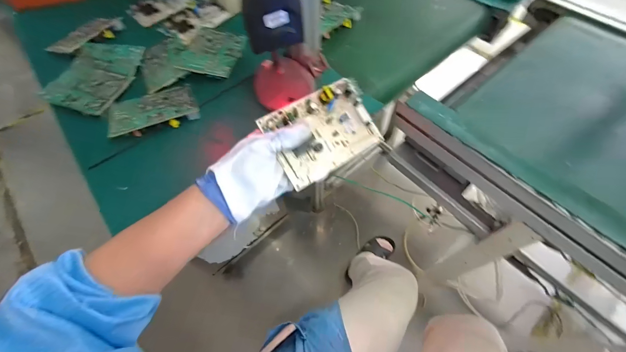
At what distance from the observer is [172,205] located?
0.958ft

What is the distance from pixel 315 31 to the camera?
1.606ft

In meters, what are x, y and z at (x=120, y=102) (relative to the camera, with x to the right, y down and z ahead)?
(-0.346, -0.131, 0.497)

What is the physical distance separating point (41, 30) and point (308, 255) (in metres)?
1.006

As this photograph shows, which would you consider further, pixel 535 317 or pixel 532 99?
pixel 535 317

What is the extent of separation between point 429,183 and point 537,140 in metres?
0.324

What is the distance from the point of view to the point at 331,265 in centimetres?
108.1

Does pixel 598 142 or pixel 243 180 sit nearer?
pixel 243 180

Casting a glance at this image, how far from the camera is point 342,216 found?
3.654 feet

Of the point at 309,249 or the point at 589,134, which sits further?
the point at 309,249

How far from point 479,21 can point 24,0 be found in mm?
1053

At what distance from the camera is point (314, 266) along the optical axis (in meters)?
1.115

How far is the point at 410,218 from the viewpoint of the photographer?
1166 millimetres

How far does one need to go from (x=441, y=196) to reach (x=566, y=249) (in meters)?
0.190

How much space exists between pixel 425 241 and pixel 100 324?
1.103 metres

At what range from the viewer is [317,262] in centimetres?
111.5

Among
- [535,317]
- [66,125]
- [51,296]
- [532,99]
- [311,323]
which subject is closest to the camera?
[51,296]

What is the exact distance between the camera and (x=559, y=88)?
0.595 m

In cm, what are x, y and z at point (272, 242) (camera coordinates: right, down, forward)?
(-16.7, 27.2, 112.7)

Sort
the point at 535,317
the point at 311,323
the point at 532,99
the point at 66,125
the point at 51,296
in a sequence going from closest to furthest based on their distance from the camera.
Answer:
the point at 51,296 → the point at 66,125 → the point at 311,323 → the point at 532,99 → the point at 535,317

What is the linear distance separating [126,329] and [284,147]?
0.231 metres

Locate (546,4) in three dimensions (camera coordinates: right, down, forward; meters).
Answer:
(0.488, -0.359, 0.580)

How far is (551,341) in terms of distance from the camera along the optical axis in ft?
3.064
